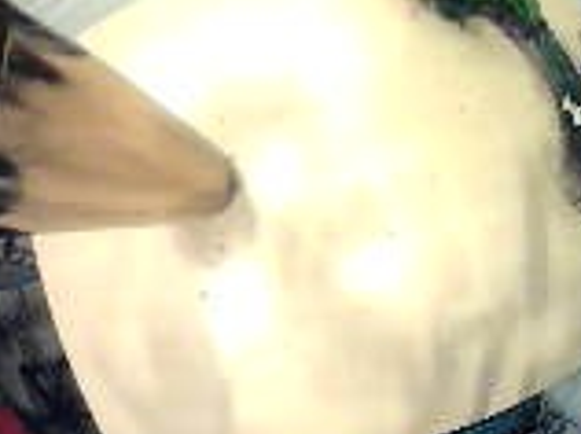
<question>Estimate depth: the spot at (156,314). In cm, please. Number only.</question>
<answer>32.7</answer>
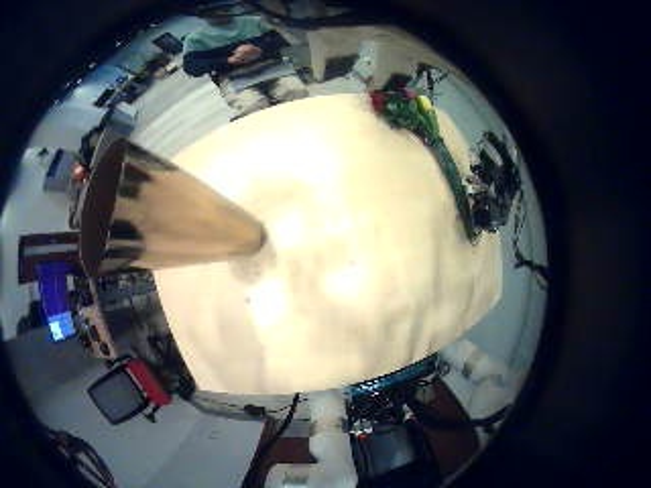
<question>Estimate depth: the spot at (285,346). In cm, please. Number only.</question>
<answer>33.4</answer>
